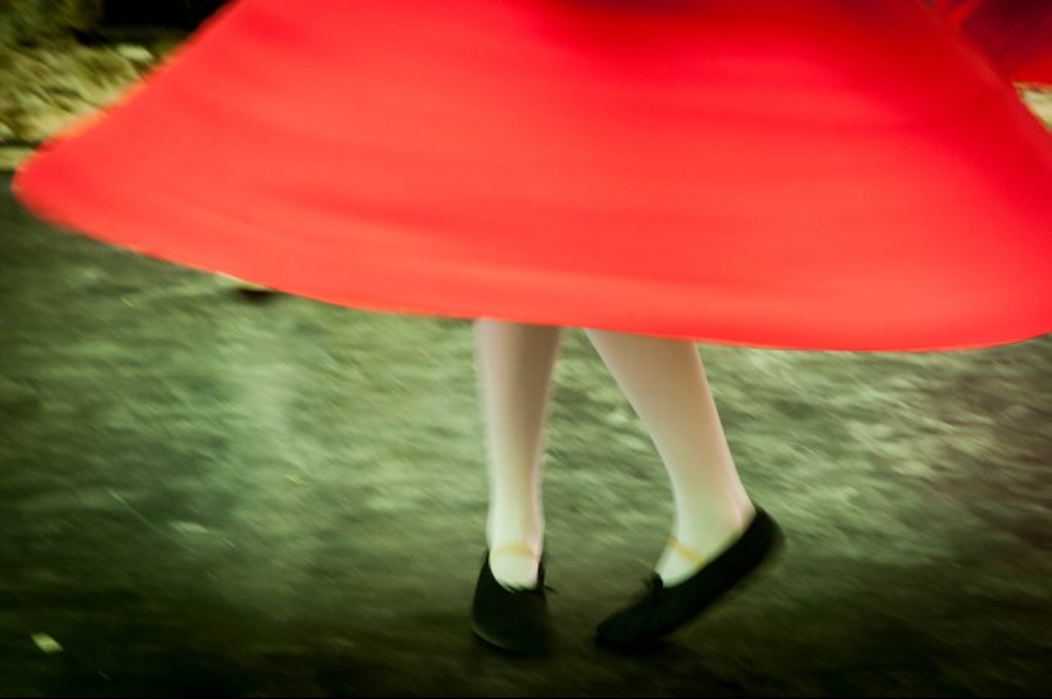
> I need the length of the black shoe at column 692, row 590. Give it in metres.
0.23 m
